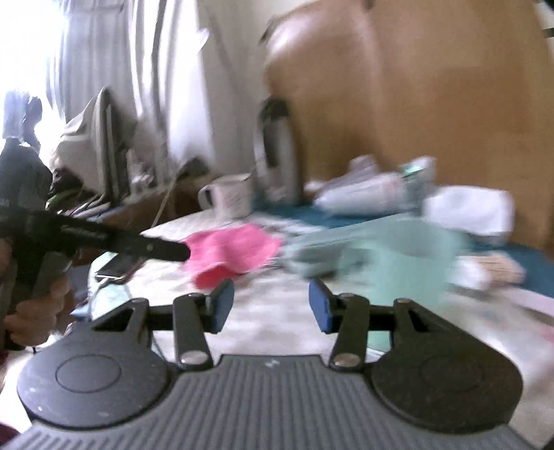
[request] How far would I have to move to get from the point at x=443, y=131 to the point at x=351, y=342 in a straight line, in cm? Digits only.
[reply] 51.4
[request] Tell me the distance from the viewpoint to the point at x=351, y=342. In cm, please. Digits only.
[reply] 6.3
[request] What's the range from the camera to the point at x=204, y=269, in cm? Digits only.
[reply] 32.9
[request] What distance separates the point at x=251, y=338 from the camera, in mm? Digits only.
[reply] 241
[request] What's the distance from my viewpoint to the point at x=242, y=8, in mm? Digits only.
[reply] 645
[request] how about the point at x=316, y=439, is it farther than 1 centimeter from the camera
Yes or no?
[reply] Yes
